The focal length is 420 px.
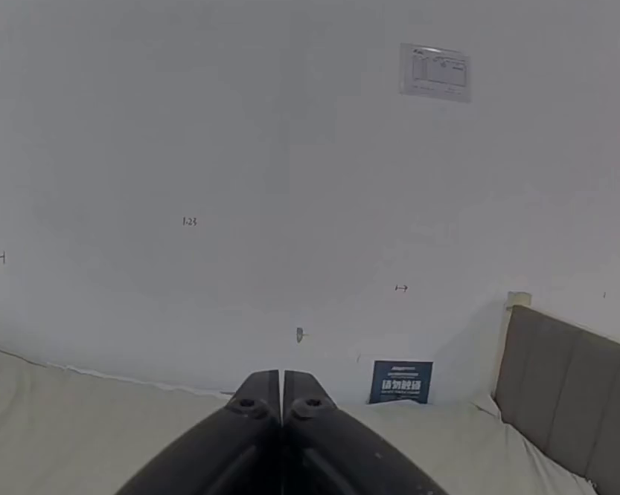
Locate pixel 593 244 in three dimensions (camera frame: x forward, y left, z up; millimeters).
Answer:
(1211, -941, -16)

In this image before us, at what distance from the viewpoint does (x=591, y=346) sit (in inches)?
28.93

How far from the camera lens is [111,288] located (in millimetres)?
1147

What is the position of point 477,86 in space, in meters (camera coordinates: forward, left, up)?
(1.163, -0.519, 0.478)

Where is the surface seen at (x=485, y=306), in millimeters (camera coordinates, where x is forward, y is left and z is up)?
(1205, -527, -187)

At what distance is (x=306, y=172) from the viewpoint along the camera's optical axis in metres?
1.156

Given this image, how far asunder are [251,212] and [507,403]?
2.853 ft

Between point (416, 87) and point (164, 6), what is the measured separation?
80.8 cm

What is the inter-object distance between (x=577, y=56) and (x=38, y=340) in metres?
2.019

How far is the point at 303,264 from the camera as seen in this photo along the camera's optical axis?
3.847 ft

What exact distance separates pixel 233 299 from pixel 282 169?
0.388m

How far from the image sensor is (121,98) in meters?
1.110

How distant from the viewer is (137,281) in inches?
45.25

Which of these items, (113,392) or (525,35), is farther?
(525,35)

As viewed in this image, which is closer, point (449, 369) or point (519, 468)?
point (519, 468)

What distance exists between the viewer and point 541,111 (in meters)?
1.177

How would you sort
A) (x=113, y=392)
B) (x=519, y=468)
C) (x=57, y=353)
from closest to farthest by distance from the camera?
(x=519, y=468) → (x=113, y=392) → (x=57, y=353)

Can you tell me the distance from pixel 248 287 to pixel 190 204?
0.929 ft

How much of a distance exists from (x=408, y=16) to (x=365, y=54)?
0.196m

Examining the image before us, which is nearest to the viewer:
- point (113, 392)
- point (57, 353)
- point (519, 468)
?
point (519, 468)

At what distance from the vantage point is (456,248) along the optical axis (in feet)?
3.906

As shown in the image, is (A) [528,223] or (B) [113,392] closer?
(B) [113,392]

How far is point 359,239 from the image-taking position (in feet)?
3.859
